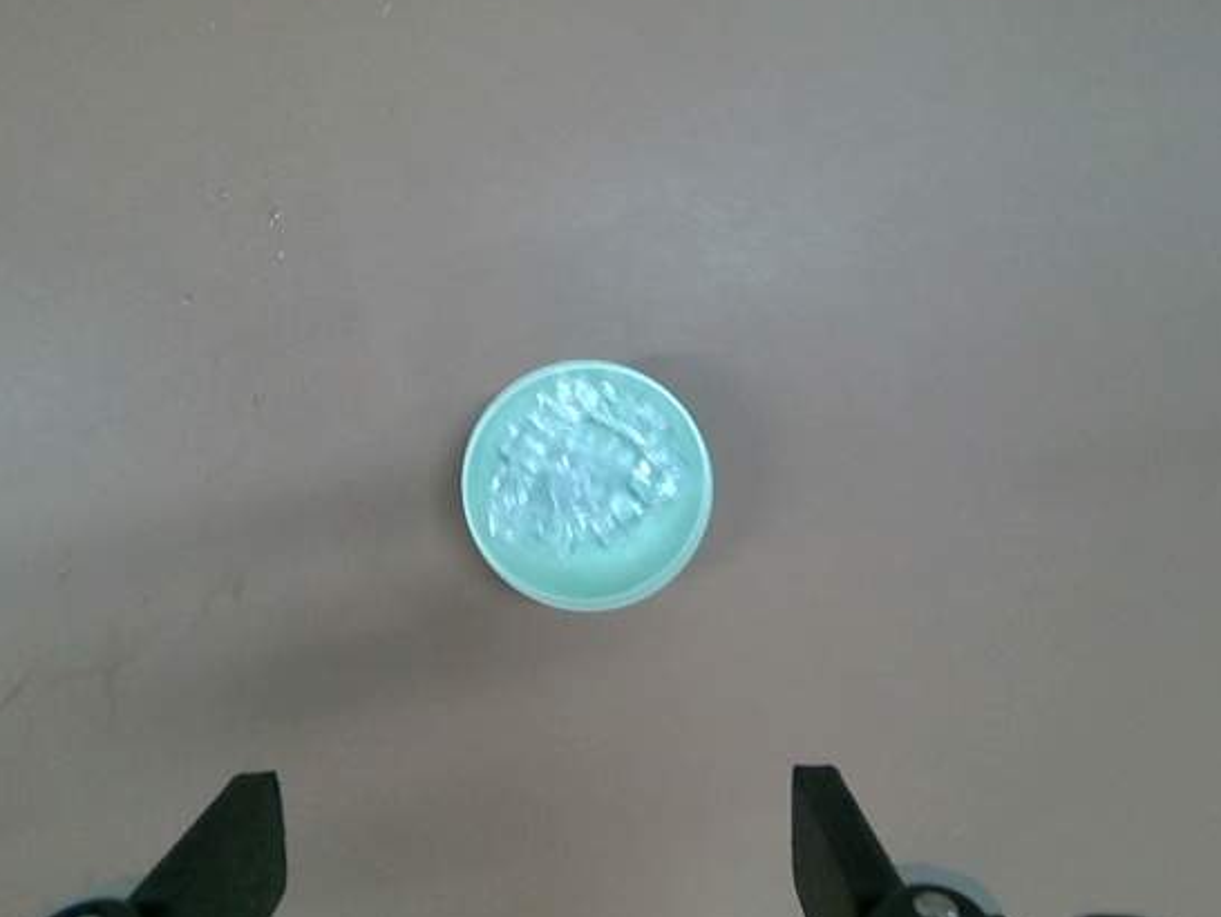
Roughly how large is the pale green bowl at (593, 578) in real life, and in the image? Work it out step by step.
Actual size ≈ 13.5 cm
Edges: (461, 485), (712, 485)
Size in pixels = 712 − 461 = 251 px
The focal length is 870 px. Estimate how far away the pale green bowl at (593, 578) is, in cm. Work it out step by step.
Distance = focal length × actual size ÷ size in pixels = 870 × 13.5 ÷ 251 = 46.8 cm
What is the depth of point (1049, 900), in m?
0.558
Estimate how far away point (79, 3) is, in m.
0.472
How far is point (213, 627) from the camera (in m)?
0.523
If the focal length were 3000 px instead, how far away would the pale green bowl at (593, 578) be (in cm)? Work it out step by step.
Distance = focal length × actual size ÷ size in pixels = 3000 × 13.5 ÷ 251 = 161.4 cm
